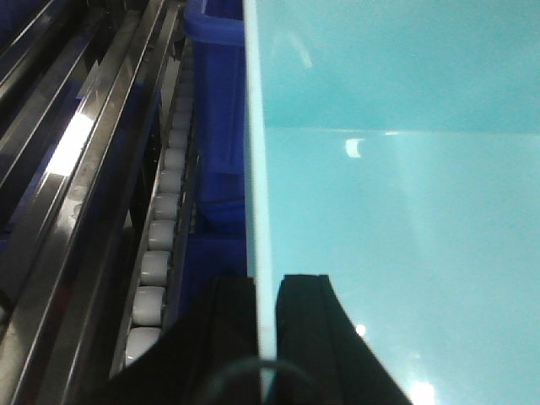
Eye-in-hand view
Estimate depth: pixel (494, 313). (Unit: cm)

20.8 centimeters

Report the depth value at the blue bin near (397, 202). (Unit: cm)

22.6 centimeters

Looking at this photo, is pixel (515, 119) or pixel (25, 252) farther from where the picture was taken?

pixel (25, 252)

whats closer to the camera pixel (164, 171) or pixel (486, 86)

pixel (486, 86)

